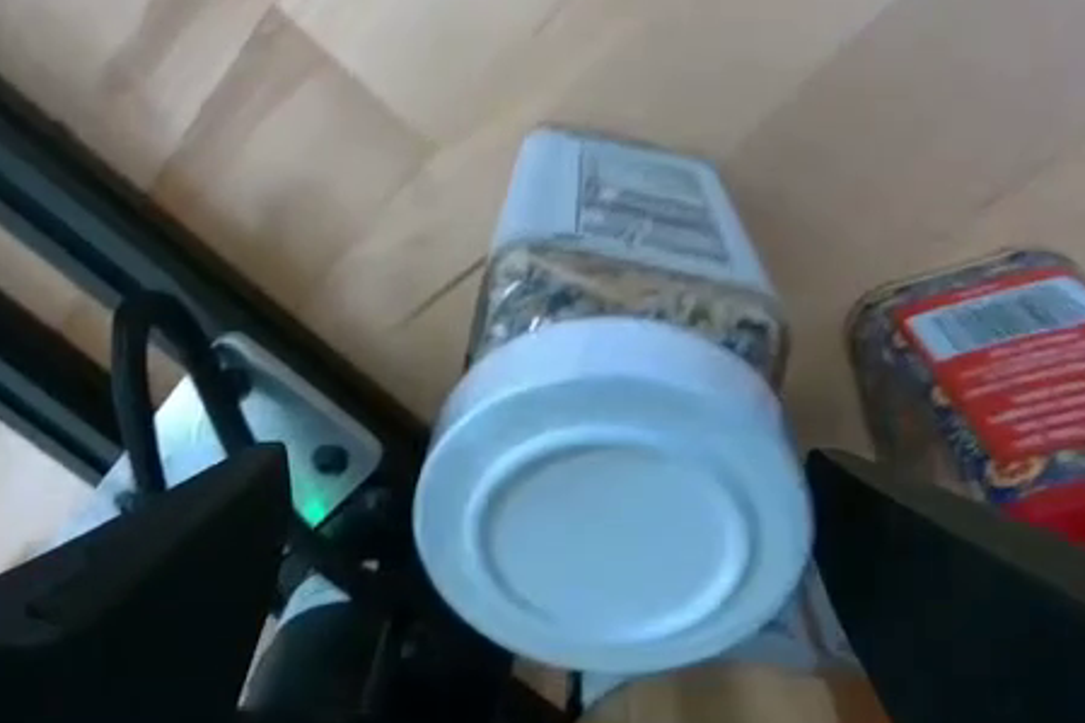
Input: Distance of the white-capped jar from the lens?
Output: 8 cm
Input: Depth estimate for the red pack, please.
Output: 13 cm
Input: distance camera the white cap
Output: 9 cm
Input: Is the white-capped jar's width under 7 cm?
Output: yes
